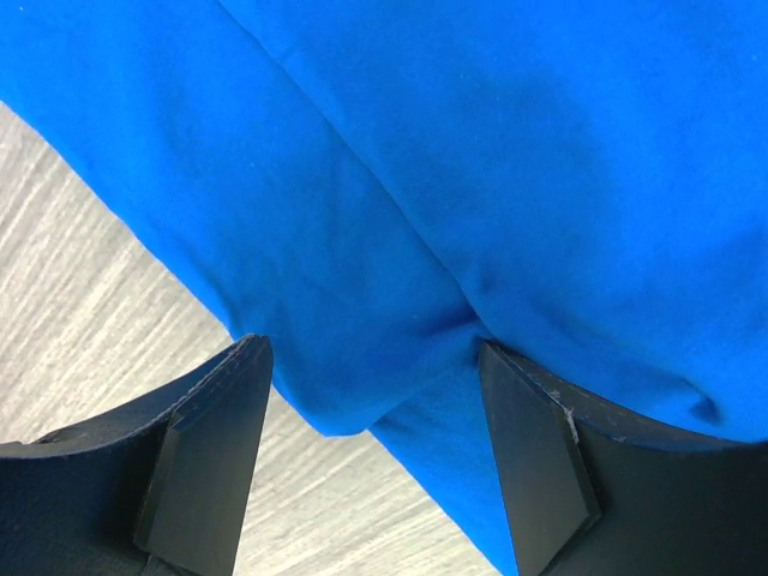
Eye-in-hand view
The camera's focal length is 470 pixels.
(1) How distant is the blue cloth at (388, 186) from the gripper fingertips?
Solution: about 0.050 m
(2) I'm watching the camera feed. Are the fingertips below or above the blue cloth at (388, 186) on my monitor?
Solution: below
